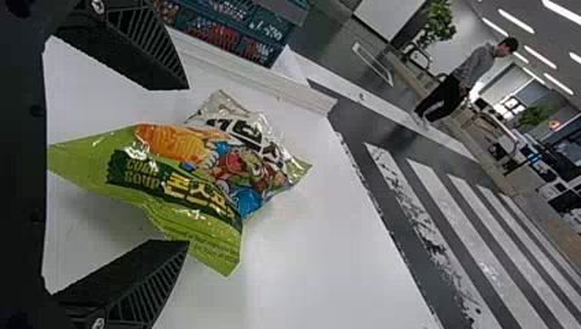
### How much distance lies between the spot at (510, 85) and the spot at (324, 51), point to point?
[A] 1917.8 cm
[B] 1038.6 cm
[B] 1038.6 cm

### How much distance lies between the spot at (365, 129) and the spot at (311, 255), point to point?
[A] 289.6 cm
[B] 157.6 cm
[A] 289.6 cm

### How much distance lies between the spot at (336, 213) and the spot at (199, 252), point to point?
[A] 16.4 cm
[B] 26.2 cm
[B] 26.2 cm

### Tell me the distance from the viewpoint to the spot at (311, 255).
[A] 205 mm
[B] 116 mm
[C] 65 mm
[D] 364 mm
[D] 364 mm

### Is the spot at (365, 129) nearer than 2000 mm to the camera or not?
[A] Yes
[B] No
[B] No

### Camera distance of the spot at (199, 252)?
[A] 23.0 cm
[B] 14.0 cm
[A] 23.0 cm

